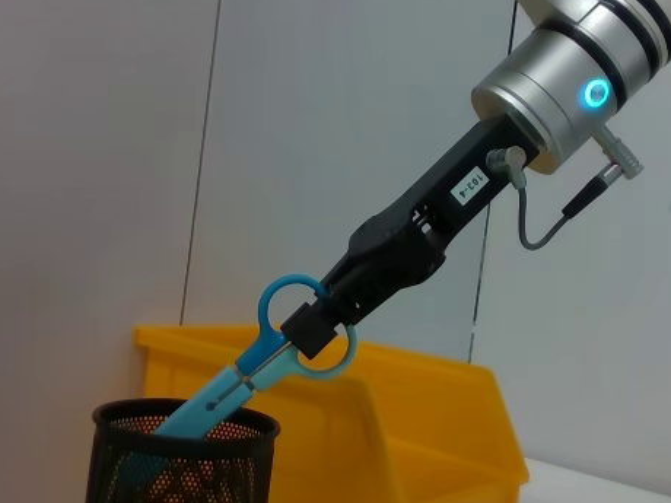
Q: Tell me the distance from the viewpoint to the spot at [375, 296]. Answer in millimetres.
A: 422 millimetres
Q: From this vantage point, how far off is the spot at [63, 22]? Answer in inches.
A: 19.8 inches
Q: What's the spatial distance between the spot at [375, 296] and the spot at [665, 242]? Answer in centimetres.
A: 48.2 centimetres
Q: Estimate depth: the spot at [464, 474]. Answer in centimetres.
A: 55.7 centimetres
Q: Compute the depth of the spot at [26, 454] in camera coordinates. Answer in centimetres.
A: 51.7 centimetres
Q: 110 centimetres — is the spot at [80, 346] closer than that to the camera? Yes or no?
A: yes
